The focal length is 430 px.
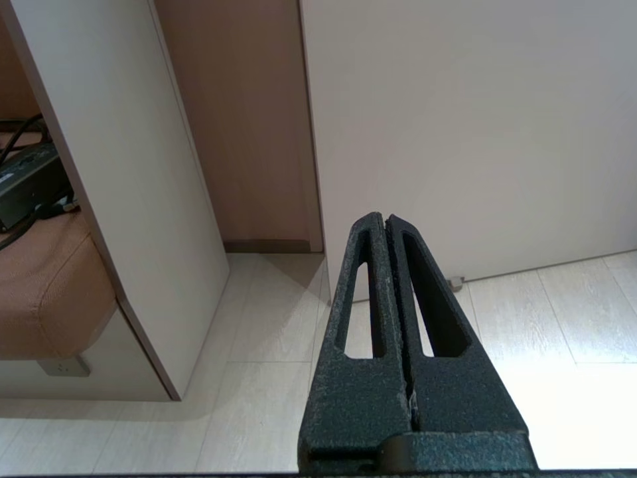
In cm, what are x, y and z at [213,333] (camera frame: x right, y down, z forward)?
(-23.9, 21.7, 100.8)

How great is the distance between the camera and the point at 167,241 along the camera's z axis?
84.8 centimetres

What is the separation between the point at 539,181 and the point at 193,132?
30.99 inches

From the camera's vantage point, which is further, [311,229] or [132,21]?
[311,229]

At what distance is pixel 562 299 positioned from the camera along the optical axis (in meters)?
0.996

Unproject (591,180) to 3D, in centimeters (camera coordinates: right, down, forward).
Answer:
(60.5, -12.9, 92.3)

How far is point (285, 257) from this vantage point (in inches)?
46.54

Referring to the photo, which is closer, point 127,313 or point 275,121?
point 127,313

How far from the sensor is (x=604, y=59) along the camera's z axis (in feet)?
2.463

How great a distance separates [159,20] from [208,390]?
752 millimetres

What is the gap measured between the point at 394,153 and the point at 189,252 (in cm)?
46.7

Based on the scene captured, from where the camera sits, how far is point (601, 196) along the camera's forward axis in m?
0.954

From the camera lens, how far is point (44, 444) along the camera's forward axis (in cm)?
83.7

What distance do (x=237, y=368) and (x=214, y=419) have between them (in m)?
0.116

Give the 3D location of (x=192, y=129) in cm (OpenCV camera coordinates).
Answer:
(-29.1, -25.6, 102.7)

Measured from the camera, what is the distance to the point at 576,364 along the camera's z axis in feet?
2.858

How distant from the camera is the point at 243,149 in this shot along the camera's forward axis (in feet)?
3.495

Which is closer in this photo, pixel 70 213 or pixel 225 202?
pixel 70 213

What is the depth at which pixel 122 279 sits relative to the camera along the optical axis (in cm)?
71.2

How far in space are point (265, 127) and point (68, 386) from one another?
678mm

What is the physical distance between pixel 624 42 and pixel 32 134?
3.900 ft
